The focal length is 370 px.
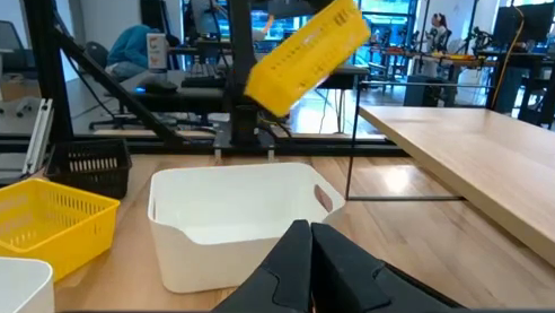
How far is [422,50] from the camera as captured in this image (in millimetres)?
3915

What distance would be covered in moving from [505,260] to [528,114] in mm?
3686

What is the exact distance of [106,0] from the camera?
4.17 metres

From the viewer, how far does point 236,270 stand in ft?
1.17

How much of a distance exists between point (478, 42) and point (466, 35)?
504 mm

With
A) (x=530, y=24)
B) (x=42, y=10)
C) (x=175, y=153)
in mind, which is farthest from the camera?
(x=530, y=24)

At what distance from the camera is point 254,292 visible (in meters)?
0.06

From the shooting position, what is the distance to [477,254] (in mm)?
450

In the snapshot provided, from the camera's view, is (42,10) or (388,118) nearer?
(388,118)

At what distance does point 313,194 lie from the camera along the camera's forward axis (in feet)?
1.55

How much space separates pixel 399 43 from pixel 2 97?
4101mm

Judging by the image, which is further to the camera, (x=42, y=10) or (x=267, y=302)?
(x=42, y=10)

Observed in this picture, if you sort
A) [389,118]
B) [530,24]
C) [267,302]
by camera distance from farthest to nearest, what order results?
1. [530,24]
2. [389,118]
3. [267,302]

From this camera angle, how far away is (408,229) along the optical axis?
0.51 m

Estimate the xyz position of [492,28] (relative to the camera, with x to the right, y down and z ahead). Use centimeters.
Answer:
(221.0, -130.8, 377.3)

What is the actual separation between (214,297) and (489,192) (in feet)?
0.83

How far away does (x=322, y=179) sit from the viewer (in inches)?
17.51

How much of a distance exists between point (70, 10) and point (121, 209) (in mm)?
4413

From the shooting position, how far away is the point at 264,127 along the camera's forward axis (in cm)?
77.7

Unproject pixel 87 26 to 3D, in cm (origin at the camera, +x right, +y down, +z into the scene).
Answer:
(-218.3, -148.8, 423.4)

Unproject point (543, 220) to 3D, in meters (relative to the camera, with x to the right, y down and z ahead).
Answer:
(0.154, 0.037, 0.209)

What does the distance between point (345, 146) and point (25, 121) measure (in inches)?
123.93

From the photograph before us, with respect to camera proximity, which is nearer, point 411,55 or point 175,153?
point 175,153
